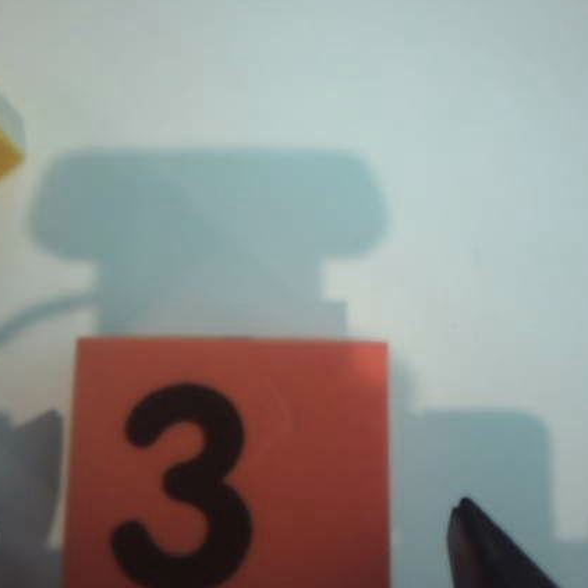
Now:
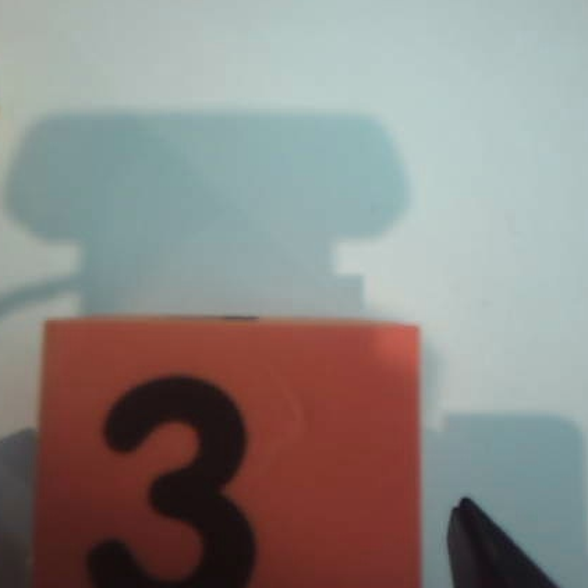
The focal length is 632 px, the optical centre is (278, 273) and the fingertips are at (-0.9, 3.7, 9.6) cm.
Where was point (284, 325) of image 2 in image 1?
[276, 340]
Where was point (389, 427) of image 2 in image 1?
[363, 425]
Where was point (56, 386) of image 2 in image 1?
[85, 393]
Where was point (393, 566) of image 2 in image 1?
[367, 542]
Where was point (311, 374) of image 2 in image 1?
[298, 382]
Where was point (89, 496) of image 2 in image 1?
[112, 484]
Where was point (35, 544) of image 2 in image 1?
[67, 523]
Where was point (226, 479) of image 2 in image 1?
[227, 470]
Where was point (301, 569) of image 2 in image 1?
[290, 545]
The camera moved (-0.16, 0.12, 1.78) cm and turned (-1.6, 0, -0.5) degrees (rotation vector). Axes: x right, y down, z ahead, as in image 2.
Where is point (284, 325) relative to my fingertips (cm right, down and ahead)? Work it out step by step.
Same point in image 1: (276, 340)
Lens distortion: small
With the camera's turn undone = (276, 340) rotated by (1.6, 0, 0.5) degrees = (275, 322)
Disparity in x = 275 − 284 = -9 px, too small to triangulate
Estimated depth ≈ 8.4 cm
Right of the camera = (x − centre x) × depth / focal length = (284 − 278) × 8.4 / 632 = 0.1 cm
Down from the camera = (y − centre y) × depth / focal length = (325 − 273) × 8.4 / 632 = 0.7 cm
From the fingertips = (right, down, depth) − fingertips = (0.1, 0.7, 8.4) − (-0.9, 3.7, 9.6) = (1.0, -3.0, -1.2) cm
Between the fingers? no
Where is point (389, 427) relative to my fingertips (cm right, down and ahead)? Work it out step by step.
Same point in image 1: (363, 425)
Lens distortion: small
With the camera's turn undone = (363, 425) rotated by (1.6, 0, 0.5) degrees = (361, 407)
Disparity in x = 361 − 389 = -28 px
Pixels from centre = 361 − 278 = 83 px
Depth = (focal length × move right − pixels from centre × move ahead) / disparity = (632 × (-0.16) − 83 × 1.78) / (-28) = (-101.12 − 147.74) / (-28) = -248.86 / (-28) = 8.9 cm
Right of the camera = (x − centre x) × depth / focal length = (389 − 278) × 8.9 / 632 = 1.6 cm
Down from the camera = (y − centre y) × depth / focal length = (427 − 273) × 8.9 / 632 = 2.2 cm
From the fingertips = (right, down, depth) − fingertips = (1.6, 2.2, 8.9) − (-0.9, 3.7, 9.6) = (2.5, -1.5, -0.7) cm
Between the fingers? maybe
